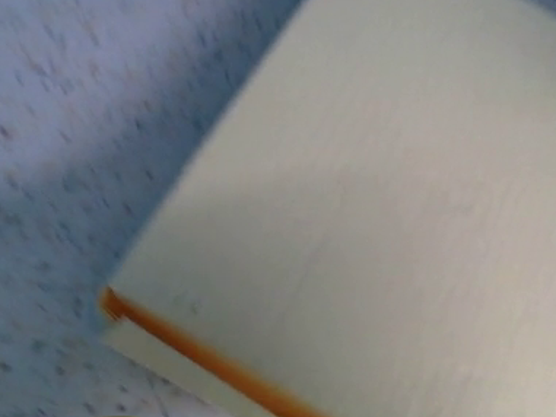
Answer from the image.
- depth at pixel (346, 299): 12.6 centimetres.
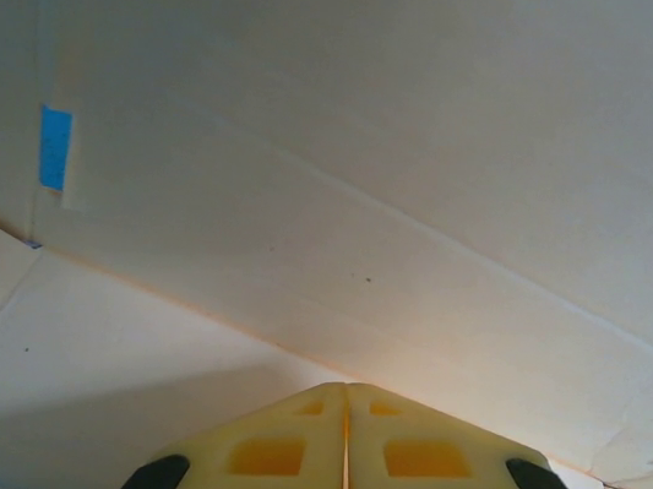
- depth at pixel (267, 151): 7.3 centimetres.
